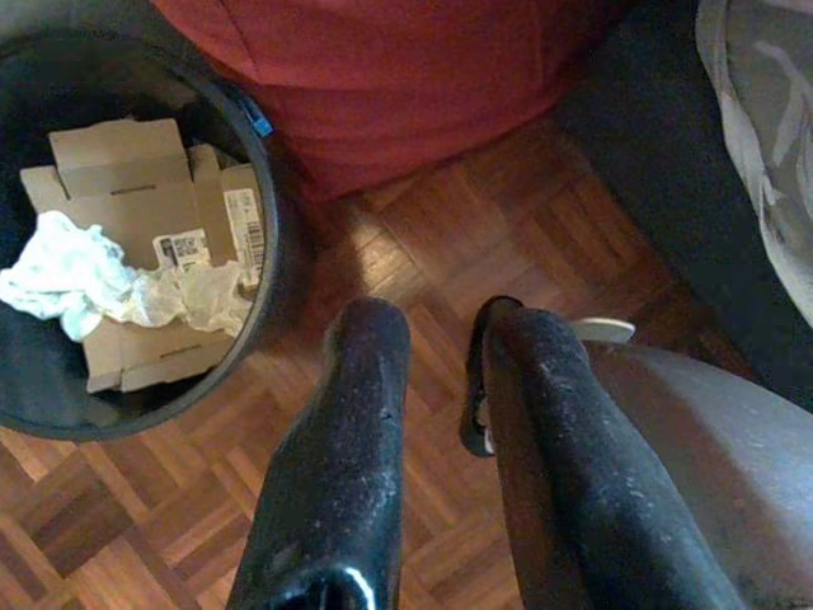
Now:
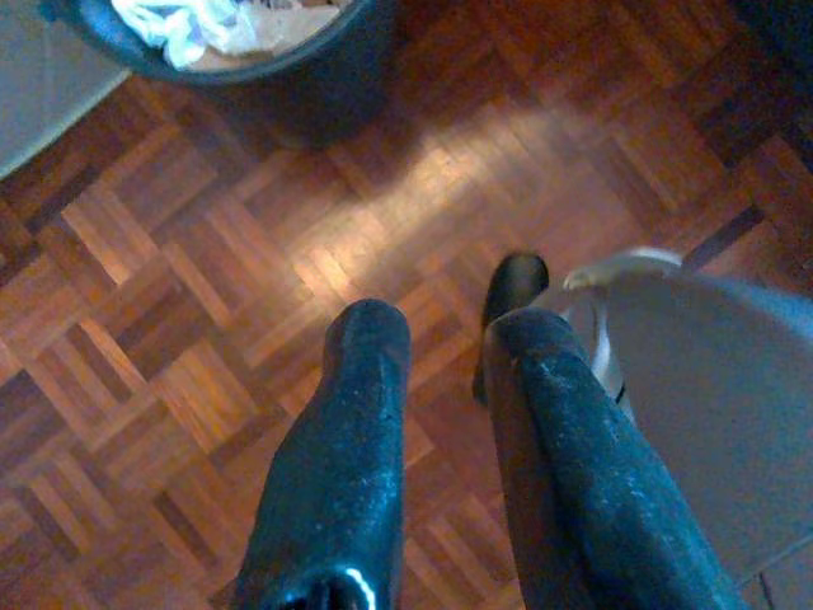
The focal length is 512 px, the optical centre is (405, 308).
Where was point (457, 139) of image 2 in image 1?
hidden
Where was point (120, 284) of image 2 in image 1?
[37, 480]
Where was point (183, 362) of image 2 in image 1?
[100, 560]
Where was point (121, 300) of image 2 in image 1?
[38, 496]
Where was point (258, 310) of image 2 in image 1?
[177, 510]
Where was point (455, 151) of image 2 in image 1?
hidden
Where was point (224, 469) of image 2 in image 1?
out of view
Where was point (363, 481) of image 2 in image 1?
on the gripper
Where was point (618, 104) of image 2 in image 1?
hidden
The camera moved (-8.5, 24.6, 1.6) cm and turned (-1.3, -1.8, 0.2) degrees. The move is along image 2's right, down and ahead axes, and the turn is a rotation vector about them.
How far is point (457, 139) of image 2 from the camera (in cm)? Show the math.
In image 1: hidden, so can't triangulate
Depth by eye: about 62.2 cm
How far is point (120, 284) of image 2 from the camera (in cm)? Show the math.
In image 1: (37, 480)
Lens distortion: small
With the camera's turn undone = (37, 480) rotated by (1.3, 1.8, -0.2) degrees = (64, 465)
Parallax in y = 465 - 284 = 181 px
Pixels from centre = 465 - 308 = 157 px
Depth = (focal length * move down - pixels from centre * move ahead) / parallax = (512 * 24.6 - 157 * 1.6) / 181 = (12595.2 - 251.2) / 181 = 12344 / 181 = 68.2 cm
